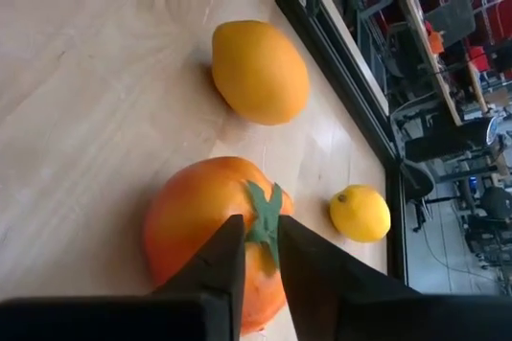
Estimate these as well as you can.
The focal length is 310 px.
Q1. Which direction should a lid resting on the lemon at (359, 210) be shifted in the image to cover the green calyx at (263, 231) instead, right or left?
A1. left

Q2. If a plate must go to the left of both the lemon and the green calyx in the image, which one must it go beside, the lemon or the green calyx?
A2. the green calyx

